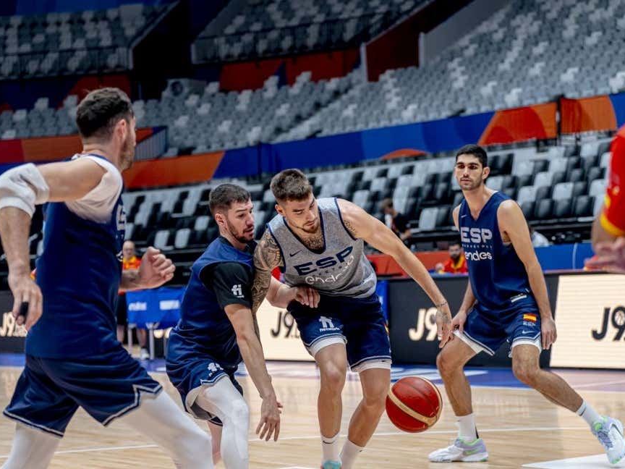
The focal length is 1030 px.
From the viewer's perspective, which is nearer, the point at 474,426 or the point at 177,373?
the point at 177,373

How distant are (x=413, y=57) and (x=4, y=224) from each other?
81.8 feet

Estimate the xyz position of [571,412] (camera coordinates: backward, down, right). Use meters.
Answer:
(-8.48, 1.46, 2.12)

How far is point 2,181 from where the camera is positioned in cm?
315

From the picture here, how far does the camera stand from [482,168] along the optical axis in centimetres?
644

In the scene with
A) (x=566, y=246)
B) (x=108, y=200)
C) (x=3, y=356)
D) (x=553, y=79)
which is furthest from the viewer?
(x=553, y=79)

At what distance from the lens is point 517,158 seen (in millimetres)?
18140

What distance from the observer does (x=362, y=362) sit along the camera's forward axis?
5.49 meters

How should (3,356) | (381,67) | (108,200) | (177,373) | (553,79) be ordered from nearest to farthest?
1. (108,200)
2. (177,373)
3. (3,356)
4. (553,79)
5. (381,67)

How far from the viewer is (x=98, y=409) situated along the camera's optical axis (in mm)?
3515

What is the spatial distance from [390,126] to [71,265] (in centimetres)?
1691

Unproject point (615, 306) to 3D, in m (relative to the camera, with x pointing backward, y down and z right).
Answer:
(-10.88, 0.76, 3.18)

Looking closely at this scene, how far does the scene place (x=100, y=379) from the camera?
11.5 ft

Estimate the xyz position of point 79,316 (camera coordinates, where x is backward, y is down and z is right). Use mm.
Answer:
(-3506, 281, -799)

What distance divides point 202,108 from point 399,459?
23.1 meters

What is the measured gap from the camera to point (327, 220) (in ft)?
17.4

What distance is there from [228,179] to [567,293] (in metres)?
12.8

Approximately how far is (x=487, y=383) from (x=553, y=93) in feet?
36.3

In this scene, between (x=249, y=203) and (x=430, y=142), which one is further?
(x=430, y=142)

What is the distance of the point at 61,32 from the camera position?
33.4m

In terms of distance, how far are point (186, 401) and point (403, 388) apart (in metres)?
1.56

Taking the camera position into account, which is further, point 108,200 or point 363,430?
point 363,430

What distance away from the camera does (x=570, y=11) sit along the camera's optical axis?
24301mm
